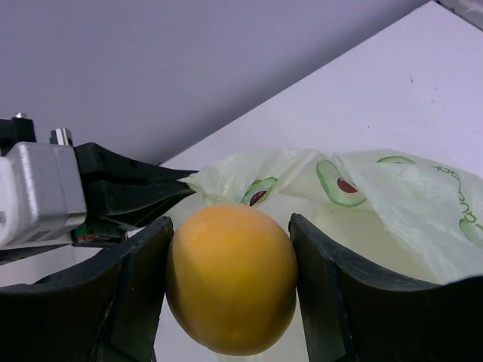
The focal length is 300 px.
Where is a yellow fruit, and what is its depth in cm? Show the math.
Pixel: (232, 273)
Edges: (166, 276), (296, 282)
Apparent size = √((296 − 166)² + (282 − 276)²) = 130 px
Actual size ≈ 5.2 cm
Distance = focal length × actual size ÷ apparent size = 300 × 5.2 ÷ 130 = 12.0 cm
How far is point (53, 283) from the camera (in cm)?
6.9
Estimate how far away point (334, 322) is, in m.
0.082
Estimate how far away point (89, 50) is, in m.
0.432
